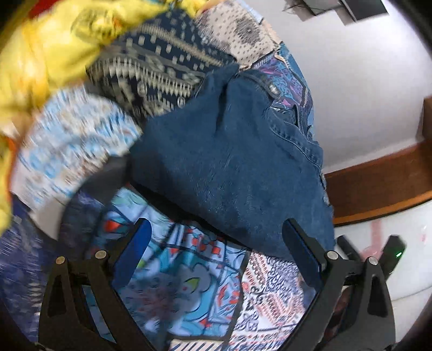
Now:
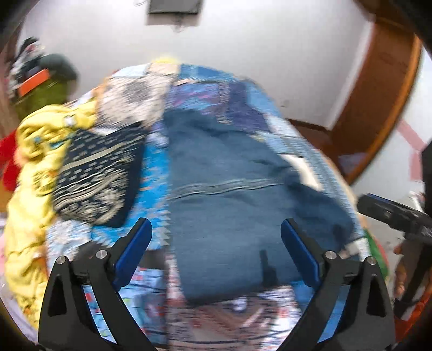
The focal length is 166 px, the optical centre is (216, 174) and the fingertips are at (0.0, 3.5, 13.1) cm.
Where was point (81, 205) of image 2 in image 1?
[154, 94]
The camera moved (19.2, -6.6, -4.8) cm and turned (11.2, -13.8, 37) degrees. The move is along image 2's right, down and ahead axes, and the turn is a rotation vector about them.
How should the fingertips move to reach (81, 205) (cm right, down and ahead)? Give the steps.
Match in image 1: (154, 94)
Lens distortion: too large to triangulate
Depth by eye ≈ 23.0 cm
Right of the camera ≈ -25.0 cm
Down from the camera ≈ 5.6 cm
From the fingertips = (right, down, depth) − fingertips = (-25.0, 5.6, 23.0) − (0.0, 3.5, 13.1) = (-25.0, 2.1, 9.9) cm
Would closing now pinch that exact spot? no
